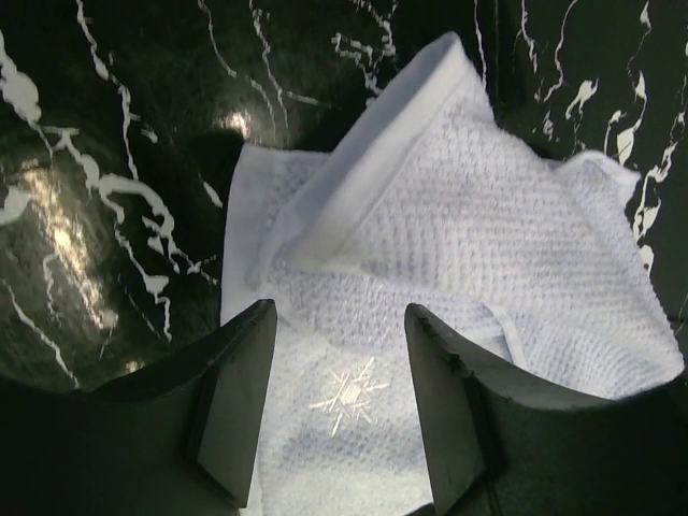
The towel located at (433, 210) is located two inches from the end effector's fingertips.
